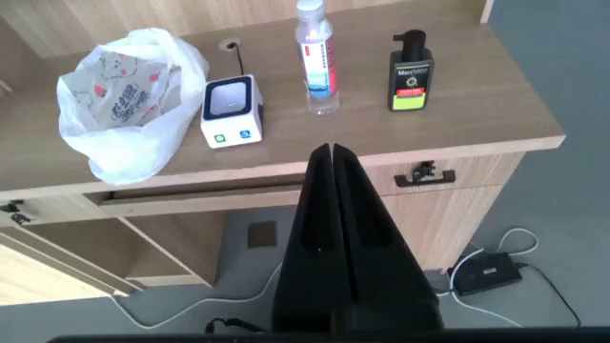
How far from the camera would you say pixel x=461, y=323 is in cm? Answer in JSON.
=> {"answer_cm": 102.5}
